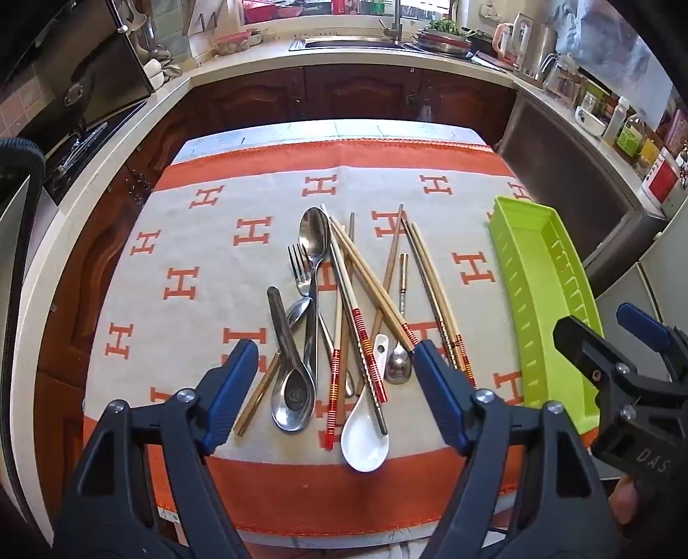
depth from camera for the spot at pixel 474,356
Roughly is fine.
That's 23 cm.

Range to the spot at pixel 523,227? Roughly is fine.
Somewhere near 31 cm.

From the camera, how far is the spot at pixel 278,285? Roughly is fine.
Somewhere near 27 cm.

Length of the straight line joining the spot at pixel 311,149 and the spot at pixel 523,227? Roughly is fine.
It comes to 36 cm.

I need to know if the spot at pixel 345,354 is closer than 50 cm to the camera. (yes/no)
Yes.

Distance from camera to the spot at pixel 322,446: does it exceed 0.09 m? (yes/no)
Yes.

